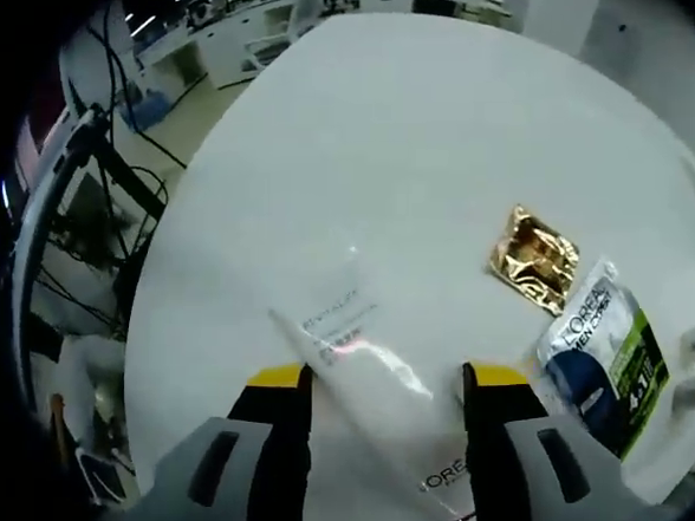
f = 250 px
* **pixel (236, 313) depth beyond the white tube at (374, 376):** 2.4 cm
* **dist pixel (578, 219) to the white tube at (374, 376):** 19.8 cm
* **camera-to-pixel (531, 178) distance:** 15.7 cm
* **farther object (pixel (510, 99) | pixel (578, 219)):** Pixel (510, 99)
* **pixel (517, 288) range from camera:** 12.6 cm
